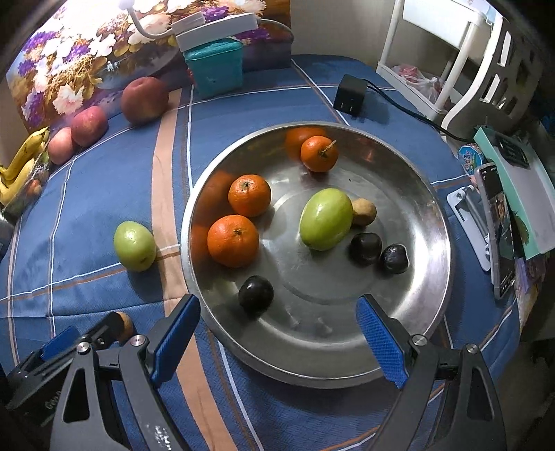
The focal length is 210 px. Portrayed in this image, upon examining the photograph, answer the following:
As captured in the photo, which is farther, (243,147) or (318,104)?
(318,104)

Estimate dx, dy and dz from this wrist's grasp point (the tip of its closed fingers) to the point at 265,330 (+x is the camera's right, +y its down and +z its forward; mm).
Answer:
(-9, 32, 20)

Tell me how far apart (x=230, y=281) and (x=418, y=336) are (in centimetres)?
13.4

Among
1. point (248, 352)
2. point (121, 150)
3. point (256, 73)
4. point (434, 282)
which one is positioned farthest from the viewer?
point (256, 73)

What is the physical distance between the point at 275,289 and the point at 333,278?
4.8cm

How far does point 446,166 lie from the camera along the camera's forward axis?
0.737 feet

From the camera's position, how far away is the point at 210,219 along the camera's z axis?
0.167 m

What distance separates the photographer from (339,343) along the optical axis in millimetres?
147

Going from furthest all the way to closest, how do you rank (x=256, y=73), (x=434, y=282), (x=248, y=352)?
(x=256, y=73)
(x=434, y=282)
(x=248, y=352)

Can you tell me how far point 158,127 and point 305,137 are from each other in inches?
8.13

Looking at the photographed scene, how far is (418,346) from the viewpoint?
0.063 m

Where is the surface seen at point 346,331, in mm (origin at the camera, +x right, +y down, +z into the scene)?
(55, 74, 152)

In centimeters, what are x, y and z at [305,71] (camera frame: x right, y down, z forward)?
(5.3, -30.5, 29.9)

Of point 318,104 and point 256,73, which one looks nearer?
point 318,104

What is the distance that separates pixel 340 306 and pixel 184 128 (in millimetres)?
270

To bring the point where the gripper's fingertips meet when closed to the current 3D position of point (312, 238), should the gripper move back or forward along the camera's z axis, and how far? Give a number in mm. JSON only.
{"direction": "forward", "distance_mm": 24}

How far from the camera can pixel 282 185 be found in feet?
0.659

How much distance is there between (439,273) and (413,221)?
6.0 cm

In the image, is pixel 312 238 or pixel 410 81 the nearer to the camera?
pixel 312 238

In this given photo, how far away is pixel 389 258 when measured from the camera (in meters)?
0.158

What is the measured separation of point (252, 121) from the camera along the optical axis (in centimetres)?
23.4

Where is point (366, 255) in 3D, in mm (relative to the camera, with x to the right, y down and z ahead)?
(72, 13, 160)

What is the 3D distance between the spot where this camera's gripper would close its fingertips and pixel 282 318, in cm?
3.7

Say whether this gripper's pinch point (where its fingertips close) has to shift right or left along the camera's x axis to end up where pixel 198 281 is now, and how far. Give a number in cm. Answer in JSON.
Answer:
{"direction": "left", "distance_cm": 5.4}

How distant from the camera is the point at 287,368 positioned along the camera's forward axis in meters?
0.118

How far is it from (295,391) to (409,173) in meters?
0.225

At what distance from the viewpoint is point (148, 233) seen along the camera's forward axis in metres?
0.159
